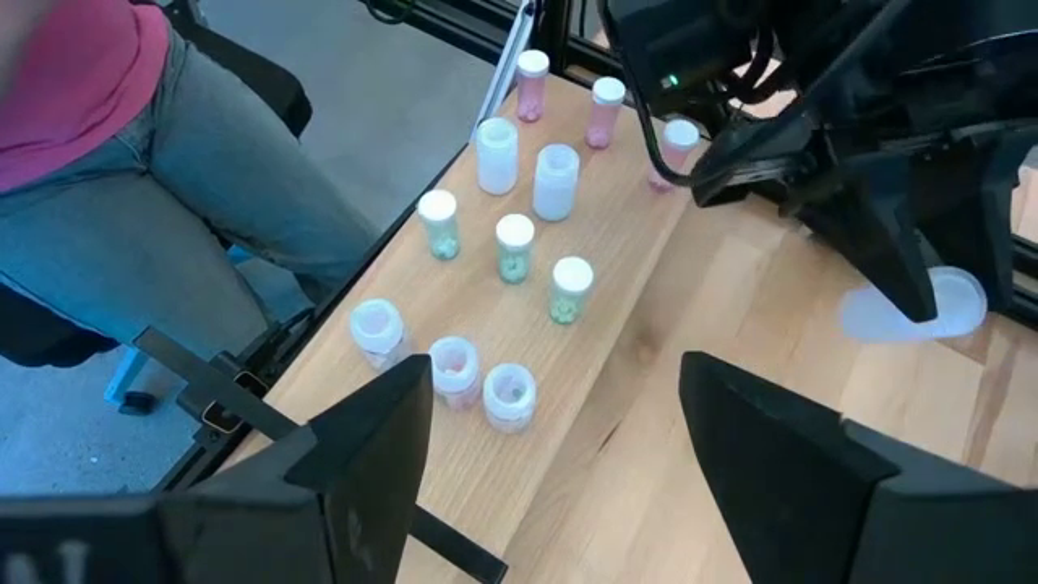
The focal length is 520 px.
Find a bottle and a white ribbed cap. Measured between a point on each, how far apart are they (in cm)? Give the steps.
Bottle: pixel (513, 229), depth ~ 36.8 cm
White ribbed cap: pixel (377, 323), depth ~ 34.5 cm
Gap in the image plane ~ 11.1 cm
Depth gap = 36.8 - 34.5 = 2.3 cm
Total distance = sqrt(gap in the image plane**2 + depth gap**2) = sqrt(11.1**2 + 2.3**2) = 11.3 cm
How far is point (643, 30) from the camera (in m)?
0.275
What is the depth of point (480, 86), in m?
1.755
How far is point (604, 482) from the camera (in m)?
0.393
